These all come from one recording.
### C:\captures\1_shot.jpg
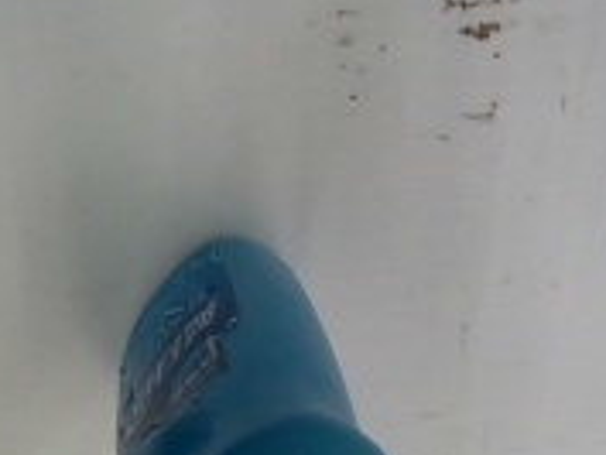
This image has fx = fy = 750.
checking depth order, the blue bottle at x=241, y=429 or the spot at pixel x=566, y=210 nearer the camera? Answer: The blue bottle at x=241, y=429
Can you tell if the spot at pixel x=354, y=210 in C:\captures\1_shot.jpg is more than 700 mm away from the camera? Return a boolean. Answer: False
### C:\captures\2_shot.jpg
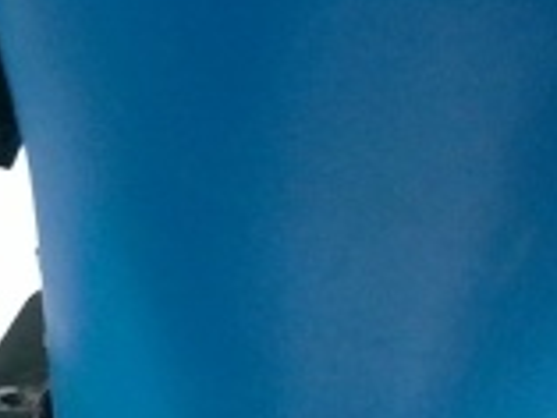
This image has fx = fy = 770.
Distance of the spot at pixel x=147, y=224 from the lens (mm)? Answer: 51 mm
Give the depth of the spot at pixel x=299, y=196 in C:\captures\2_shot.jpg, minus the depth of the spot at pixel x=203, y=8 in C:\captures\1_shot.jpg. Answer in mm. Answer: -237 mm
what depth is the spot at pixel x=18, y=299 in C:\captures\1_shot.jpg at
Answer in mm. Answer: 296 mm
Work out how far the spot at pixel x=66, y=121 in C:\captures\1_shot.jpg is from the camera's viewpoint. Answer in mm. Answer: 284 mm
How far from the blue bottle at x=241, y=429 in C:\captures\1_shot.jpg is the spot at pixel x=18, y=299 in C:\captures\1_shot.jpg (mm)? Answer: 157 mm
